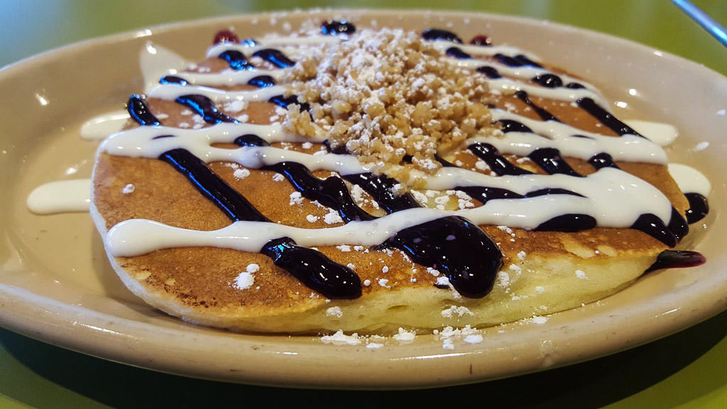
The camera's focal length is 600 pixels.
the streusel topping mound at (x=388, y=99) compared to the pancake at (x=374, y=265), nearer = The pancake
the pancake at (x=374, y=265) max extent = 157 millimetres
